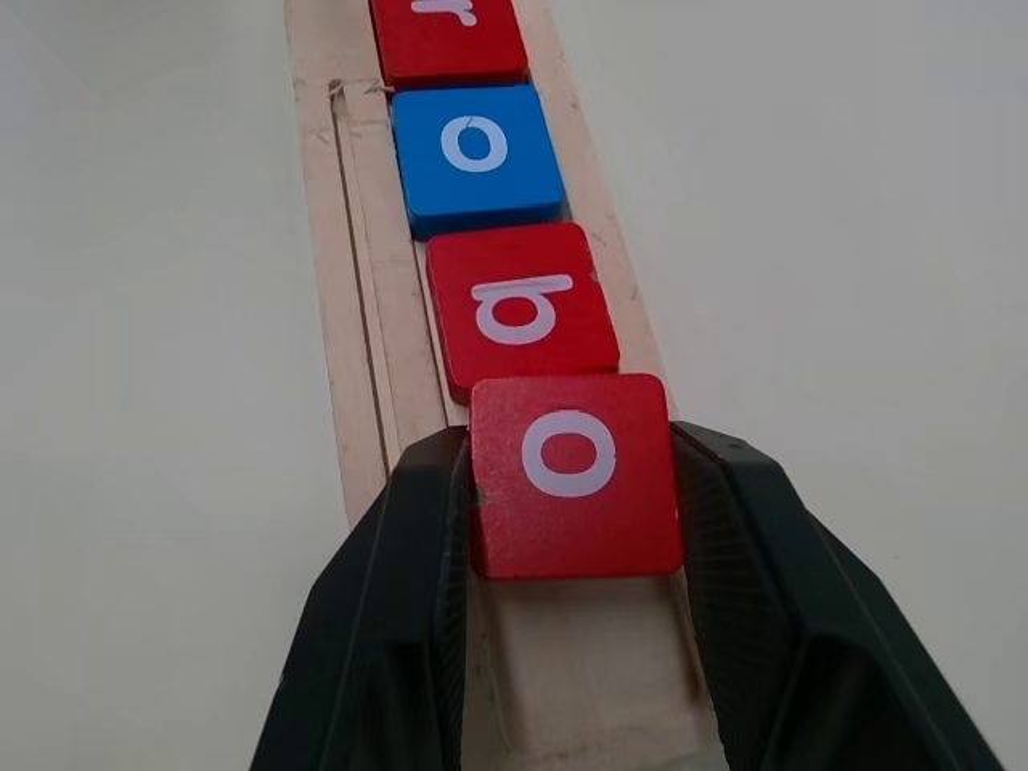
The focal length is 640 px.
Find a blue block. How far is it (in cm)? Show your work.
Location: (479, 167)
Endpoints: (400, 168), (551, 144)
Size in pixels = √((551 - 400)² + (168 - 144)²) = 153 px
Physical size ≈ 3.1 cm
Distance from the camera = focal length · physical size / size in pixels = 640 · 3.1 / 153 = 13.0 cm
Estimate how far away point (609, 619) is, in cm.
9.5
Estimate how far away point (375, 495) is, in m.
0.108
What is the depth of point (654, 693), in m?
0.093
